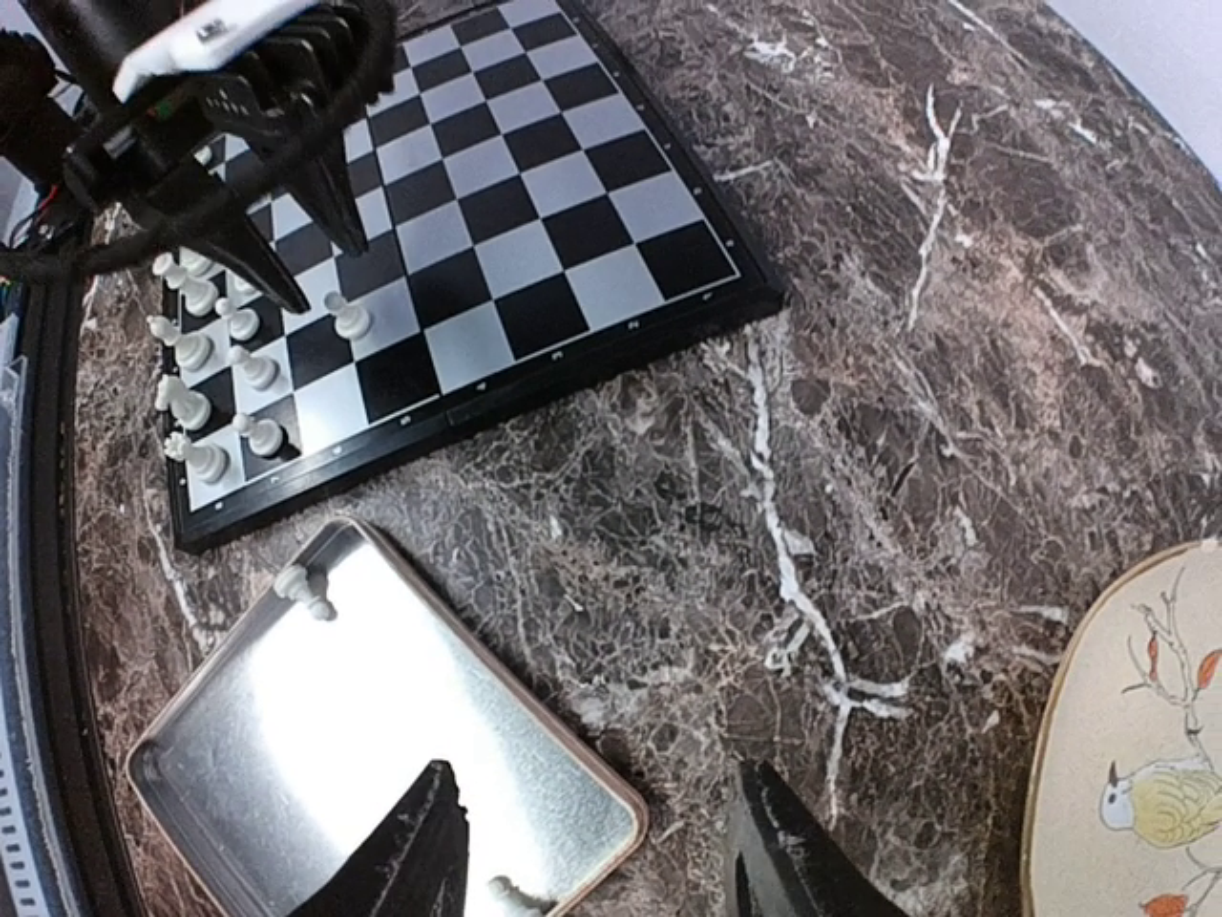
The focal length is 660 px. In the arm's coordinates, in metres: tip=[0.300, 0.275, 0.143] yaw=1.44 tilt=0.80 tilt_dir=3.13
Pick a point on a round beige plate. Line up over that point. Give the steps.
Round beige plate: at (1096, 835)
Going straight down, the gripper lands at: (640, 735)
Error right in the picture ≈ 0.173 m
Error up in the picture ≈ -0.058 m
Picture right, in the arm's axes = (cos(yaw), sin(yaw)) = (cos(1.44), sin(1.44)) = (0.130, 0.991)
Picture up, in the arm's axes = (-sin(yaw), cos(yaw)) = (-0.991, 0.130)
Move = error right · picture right + error up · picture up = 0.173 · (0.130, 0.991) + (-0.058) · (-0.991, 0.130) = (0.080, 0.164) m
New position = tip + move = (0.300, 0.275) + (0.080, 0.164) = (0.380, 0.439) m
Distance to move = √(0.080² + 0.164²) = 0.182 m
Lined up to begin with (within 0.02 m)? 0.182 ≥ 0.02, so no
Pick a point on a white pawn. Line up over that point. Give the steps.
White pawn: at (193, 348)
Going straight down, the gripper lands at: (640, 735)
Error right in the picture ≈ -0.207 m
Error up in the picture ≈ 0.161 m
Picture right, in the arm's axes = (cos(yaw), sin(yaw)) = (cos(1.44), sin(1.44)) = (0.130, 0.991)
Picture up, in the arm's axes = (-sin(yaw), cos(yaw)) = (-0.991, 0.130)
Move = error right · picture right + error up · picture up = -0.207 · (0.130, 0.991) + 0.161 · (-0.991, 0.130) = (-0.186, -0.184) m
New position = tip + move = (0.300, 0.275) + (-0.186, -0.184) = (0.114, 0.091) m
Distance to move = √((-0.186)² + (-0.184)²) = 0.262 m
Lined up to begin with (within 0.02 m)? 0.262 ≥ 0.02, so no
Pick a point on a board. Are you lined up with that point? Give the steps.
Board: at (558, 247)
Going straight down, the gripper lands at: (640, 735)
Error right in the picture ≈ -0.028 m
Error up in the picture ≈ 0.193 m
Picture right, in the arm's axes = (cos(yaw), sin(yaw)) = (cos(1.44), sin(1.44)) = (0.130, 0.991)
Picture up, in the arm's axes = (-sin(yaw), cos(yaw)) = (-0.991, 0.130)
Move = error right · picture right + error up · picture up = -0.028 · (0.130, 0.991) + 0.193 · (-0.991, 0.130) = (-0.195, -0.003) m
New position = tip + move = (0.300, 0.275) + (-0.195, -0.003) = (0.105, 0.272) m
Distance to move = √((-0.195)² + (-0.003)²) = 0.195 m
Lined up (within 0.02 m)? 0.195 ≥ 0.02, so no
